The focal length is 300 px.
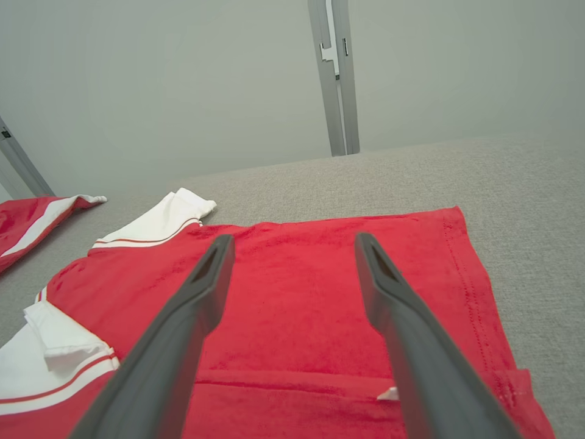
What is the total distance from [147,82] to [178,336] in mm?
850

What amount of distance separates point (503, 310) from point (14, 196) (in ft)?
3.952

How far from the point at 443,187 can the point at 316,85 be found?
18.54 inches

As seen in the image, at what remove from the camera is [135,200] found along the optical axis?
502 mm

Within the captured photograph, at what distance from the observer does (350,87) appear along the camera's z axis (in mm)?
702

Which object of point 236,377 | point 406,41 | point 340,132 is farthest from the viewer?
point 340,132

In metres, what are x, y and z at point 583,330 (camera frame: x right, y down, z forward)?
(0.187, 0.071, 0.191)

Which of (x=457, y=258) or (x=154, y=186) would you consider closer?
(x=457, y=258)

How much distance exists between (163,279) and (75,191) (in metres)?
0.925

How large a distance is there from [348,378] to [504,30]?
73.5 cm

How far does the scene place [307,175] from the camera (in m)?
0.442

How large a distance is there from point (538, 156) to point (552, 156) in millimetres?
13

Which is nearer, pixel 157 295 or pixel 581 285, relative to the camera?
pixel 581 285

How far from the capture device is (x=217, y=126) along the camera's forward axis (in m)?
0.791

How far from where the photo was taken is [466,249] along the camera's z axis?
0.257 metres

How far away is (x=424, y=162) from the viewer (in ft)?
1.328

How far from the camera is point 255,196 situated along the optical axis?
413mm

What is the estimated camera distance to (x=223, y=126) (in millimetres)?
789

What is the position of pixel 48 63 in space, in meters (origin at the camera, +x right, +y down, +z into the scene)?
(-0.645, -0.414, 0.751)

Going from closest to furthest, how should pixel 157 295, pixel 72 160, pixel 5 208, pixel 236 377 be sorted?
pixel 236 377 < pixel 157 295 < pixel 5 208 < pixel 72 160

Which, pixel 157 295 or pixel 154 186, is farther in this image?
pixel 154 186

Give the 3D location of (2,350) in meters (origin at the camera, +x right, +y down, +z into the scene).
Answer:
(-0.276, 0.125, 0.267)

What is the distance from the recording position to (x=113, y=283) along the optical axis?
31.6cm
